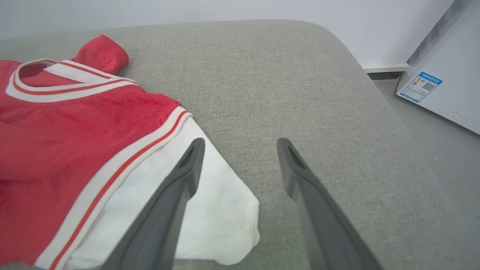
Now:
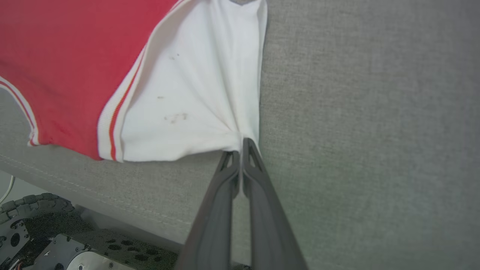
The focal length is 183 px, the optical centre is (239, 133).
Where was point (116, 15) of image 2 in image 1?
out of view
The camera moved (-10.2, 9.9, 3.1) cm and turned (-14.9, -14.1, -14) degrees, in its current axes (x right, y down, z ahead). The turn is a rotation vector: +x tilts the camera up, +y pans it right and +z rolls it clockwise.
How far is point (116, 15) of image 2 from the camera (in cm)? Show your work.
In image 1: out of view, so can't triangulate
Estimated depth ≈ 15.9 cm
